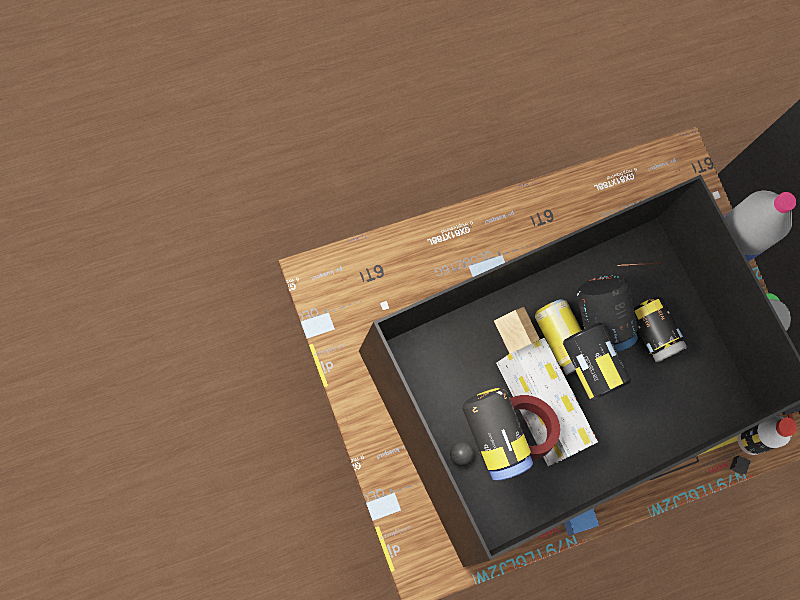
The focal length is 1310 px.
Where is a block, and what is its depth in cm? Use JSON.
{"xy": [581, 522], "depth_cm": 217.0}
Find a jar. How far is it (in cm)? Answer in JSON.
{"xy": [498, 434], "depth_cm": 201.1}
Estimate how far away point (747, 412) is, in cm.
229.4
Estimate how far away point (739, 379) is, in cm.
230.7
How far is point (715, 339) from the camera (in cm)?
231.9
